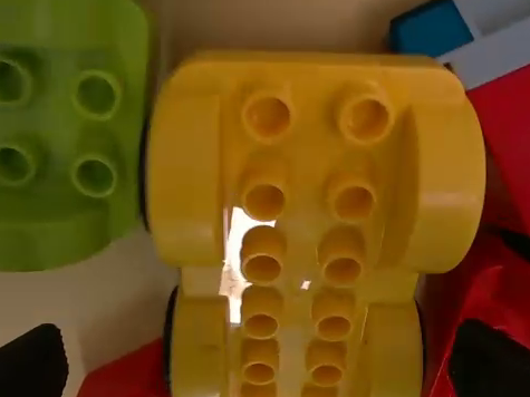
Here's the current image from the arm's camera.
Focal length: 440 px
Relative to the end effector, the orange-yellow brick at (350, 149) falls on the right.
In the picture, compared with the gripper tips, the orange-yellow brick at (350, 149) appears higher.
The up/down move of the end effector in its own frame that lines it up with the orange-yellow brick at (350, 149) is 1.7 inches up.
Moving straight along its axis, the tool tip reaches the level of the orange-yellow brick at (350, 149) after 0.2 inches.
